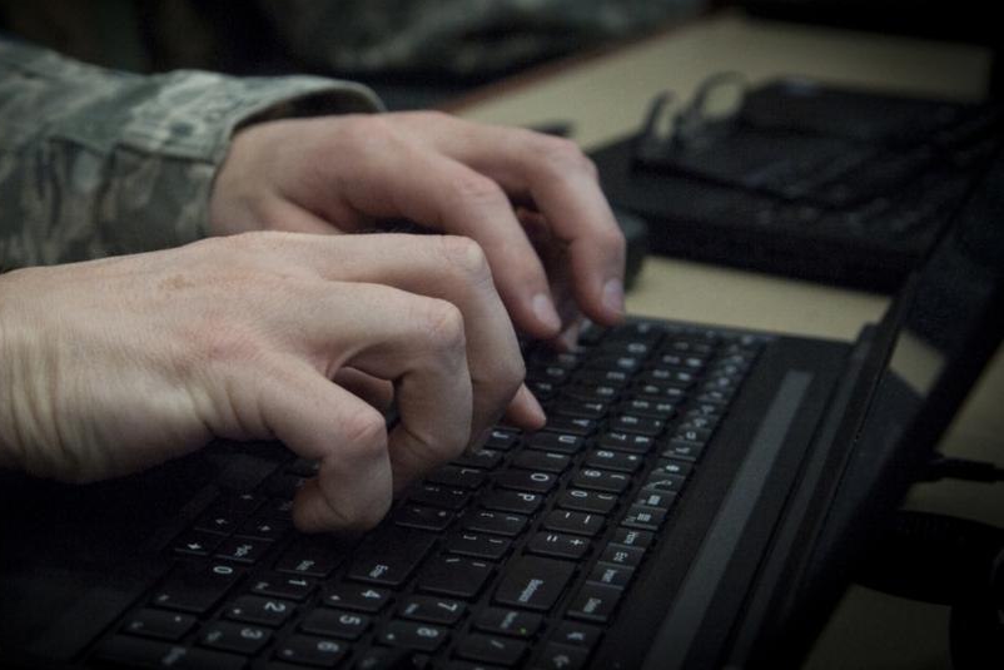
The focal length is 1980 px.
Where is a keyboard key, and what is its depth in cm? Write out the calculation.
Location: (195, 586)
Endpoints: (152, 601), (243, 571)
Size in pixels = √((243 − 152)² + (601 − 571)²) = 96 px
Physical size ≈ 2.4 cm
Depth = focal length × physical size ÷ size in pixels = 1980 × 2.4 ÷ 96 = 49.5 cm
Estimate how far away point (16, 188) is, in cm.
72.9
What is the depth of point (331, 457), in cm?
50.5
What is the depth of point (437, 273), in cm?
54.5
